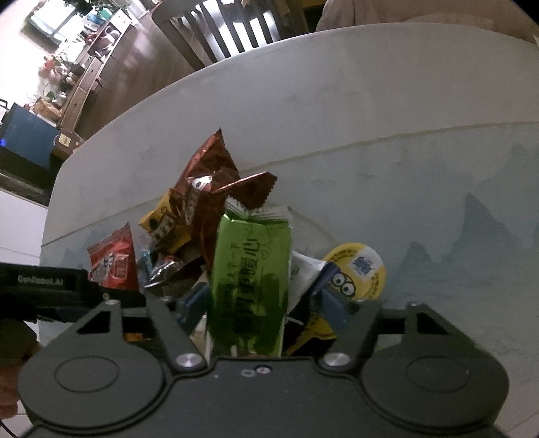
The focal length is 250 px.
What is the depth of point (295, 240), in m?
0.184
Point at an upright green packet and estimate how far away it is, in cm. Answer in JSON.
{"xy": [251, 276], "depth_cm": 11.7}
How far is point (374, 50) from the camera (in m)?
0.209
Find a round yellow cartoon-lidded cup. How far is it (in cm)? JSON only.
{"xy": [356, 273], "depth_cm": 15.7}
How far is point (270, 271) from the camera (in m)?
0.118
